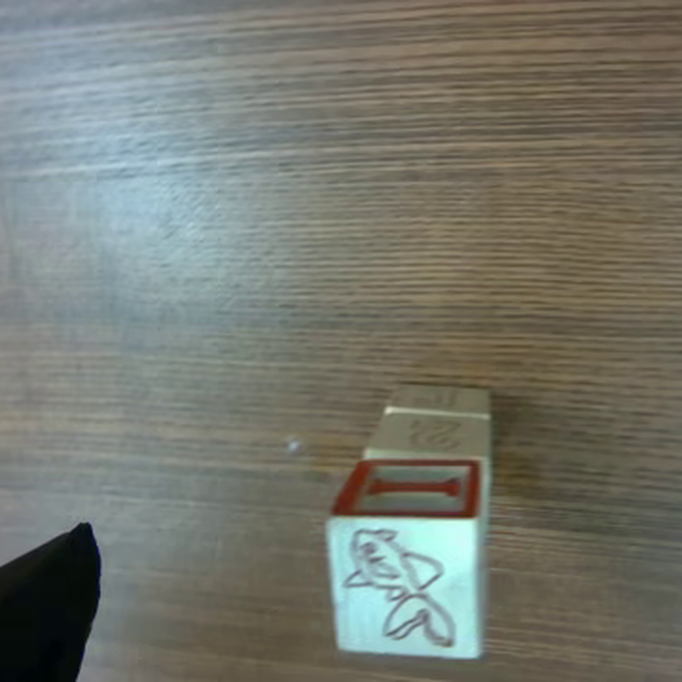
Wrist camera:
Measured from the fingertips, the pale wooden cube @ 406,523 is 2.4 centimeters away.
